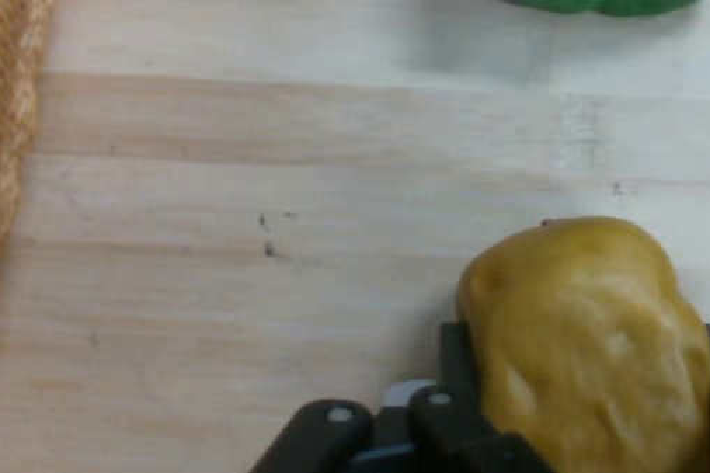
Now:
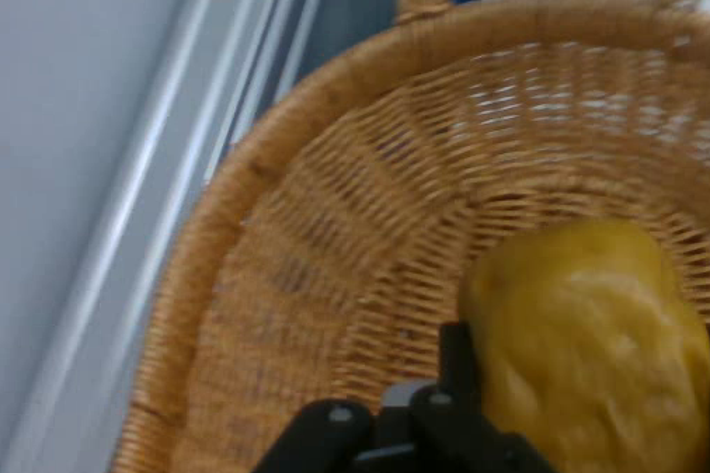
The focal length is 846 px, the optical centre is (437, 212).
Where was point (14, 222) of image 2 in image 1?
out of view
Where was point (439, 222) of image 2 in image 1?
out of view
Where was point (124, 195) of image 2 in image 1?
out of view
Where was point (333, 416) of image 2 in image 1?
on the gripper
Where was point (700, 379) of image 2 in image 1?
moved
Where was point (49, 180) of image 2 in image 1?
out of view
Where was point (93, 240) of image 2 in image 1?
out of view
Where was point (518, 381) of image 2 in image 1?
moved
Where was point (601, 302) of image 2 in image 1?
moved
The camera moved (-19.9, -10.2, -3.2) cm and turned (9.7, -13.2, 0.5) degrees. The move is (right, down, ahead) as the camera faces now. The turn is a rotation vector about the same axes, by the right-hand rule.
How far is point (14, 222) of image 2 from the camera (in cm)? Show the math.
Same point in image 1: out of view, so can't triangulate
Depth by eye ≈ 41.0 cm
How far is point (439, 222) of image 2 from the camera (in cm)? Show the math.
Same point in image 1: out of view, so can't triangulate
Depth by eye ≈ 35.7 cm
